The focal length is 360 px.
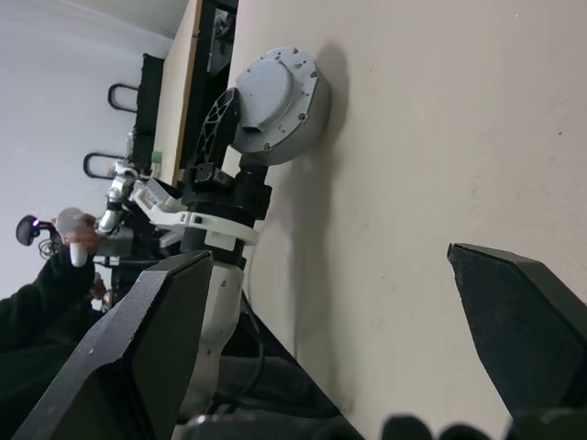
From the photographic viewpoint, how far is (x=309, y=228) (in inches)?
11.05

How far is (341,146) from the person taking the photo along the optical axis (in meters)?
0.252

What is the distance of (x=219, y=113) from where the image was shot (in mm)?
266

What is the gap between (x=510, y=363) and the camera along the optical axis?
0.075m

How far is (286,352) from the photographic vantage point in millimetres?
294

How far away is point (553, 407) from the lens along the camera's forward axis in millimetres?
64

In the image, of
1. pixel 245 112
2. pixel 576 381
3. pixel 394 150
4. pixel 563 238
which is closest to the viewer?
pixel 576 381

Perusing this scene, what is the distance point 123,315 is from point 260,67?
243 mm

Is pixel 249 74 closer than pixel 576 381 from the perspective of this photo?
No

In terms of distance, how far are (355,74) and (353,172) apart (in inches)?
2.70

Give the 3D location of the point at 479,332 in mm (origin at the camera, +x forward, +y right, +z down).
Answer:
(86, 46, 27)

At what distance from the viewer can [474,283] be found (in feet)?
0.289

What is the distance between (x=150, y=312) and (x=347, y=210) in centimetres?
18.5

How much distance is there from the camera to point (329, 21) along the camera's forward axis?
11.26 inches

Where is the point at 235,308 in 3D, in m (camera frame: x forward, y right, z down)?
(0.259, -0.038, 0.065)

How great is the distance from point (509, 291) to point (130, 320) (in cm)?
7.6

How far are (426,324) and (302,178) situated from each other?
164 millimetres

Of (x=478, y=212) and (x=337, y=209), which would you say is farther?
(x=337, y=209)

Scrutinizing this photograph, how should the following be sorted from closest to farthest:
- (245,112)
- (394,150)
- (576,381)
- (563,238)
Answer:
(576,381)
(563,238)
(394,150)
(245,112)

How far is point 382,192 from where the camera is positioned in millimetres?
211

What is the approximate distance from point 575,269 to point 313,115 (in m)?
0.180

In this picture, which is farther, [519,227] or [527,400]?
[519,227]

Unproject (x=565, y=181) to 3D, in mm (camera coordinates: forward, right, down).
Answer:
(126, 97, -13)
